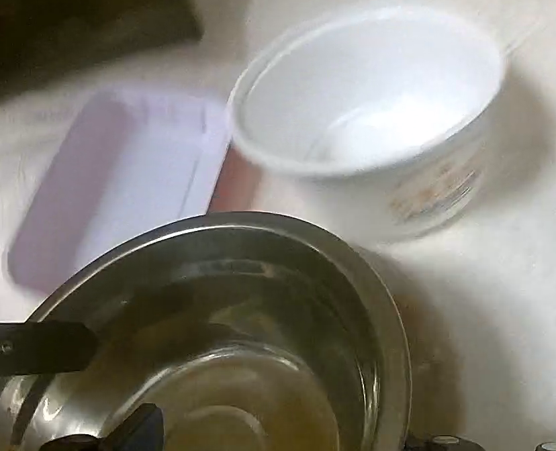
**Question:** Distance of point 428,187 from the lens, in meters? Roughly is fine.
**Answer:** 0.22

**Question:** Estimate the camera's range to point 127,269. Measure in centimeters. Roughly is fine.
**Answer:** 18

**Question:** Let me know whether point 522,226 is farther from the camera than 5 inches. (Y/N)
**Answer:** Y

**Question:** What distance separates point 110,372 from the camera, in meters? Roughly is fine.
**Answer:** 0.17

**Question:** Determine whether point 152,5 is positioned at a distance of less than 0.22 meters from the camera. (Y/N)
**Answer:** N

